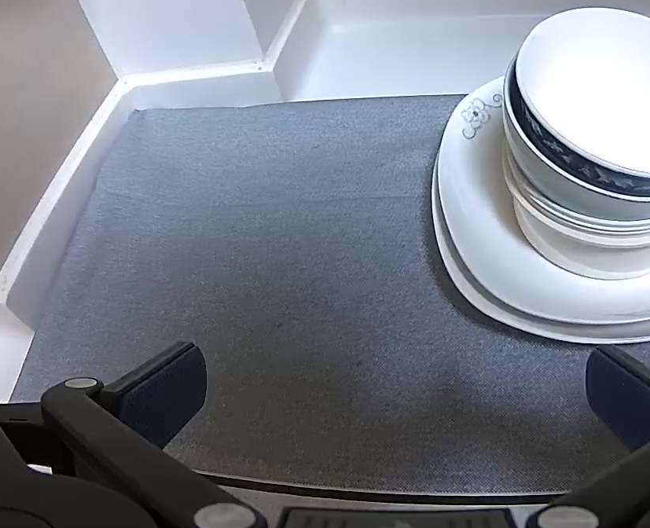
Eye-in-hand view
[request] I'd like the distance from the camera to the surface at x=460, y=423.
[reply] The camera is 28.8 cm from the surface at x=460, y=423.
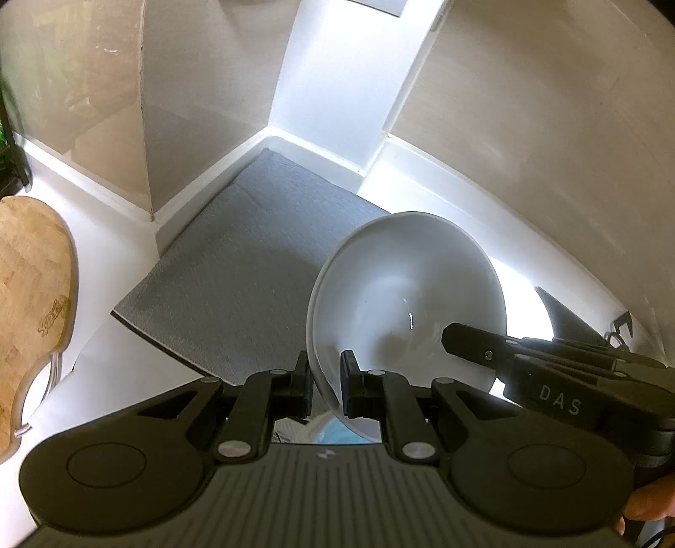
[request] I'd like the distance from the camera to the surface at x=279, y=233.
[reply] The camera is 35.7 cm from the surface at x=279, y=233.
